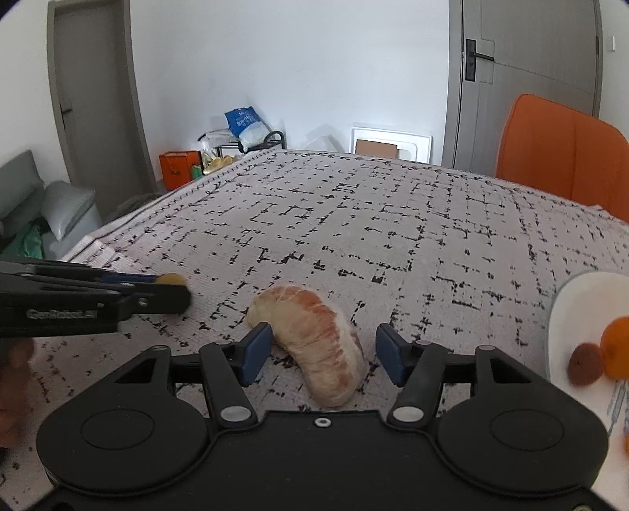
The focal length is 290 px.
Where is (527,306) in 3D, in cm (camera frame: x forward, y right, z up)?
(17.3, 14.7, -3.4)

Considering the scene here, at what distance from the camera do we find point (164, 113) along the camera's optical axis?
2.045 m

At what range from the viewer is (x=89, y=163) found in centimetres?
173.4

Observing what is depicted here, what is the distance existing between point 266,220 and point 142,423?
9.53 inches

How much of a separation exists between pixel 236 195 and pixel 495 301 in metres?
0.300

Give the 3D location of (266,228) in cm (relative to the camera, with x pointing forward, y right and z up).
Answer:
(26.4, -5.2, 2.9)

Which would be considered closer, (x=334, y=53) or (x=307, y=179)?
(x=307, y=179)

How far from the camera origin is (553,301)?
5.00 inches

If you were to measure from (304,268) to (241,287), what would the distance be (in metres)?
0.049

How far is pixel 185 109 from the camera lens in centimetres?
195.2

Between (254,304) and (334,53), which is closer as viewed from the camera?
(254,304)

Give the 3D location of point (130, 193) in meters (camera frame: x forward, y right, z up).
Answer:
(2.212, -1.759, 0.604)

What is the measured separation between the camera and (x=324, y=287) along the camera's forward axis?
0.201 meters

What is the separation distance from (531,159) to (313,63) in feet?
4.699

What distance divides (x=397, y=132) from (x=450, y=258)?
1495 millimetres

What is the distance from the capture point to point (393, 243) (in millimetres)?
238

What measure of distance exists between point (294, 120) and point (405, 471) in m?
1.920

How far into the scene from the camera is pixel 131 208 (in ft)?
7.014

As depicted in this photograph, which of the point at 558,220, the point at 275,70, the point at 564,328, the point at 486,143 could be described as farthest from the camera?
the point at 275,70

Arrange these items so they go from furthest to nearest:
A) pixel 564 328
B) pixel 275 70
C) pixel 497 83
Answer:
pixel 275 70, pixel 497 83, pixel 564 328

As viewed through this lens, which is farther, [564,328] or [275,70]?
[275,70]

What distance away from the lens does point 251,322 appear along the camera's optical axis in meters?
0.172

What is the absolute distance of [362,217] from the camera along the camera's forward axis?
276mm
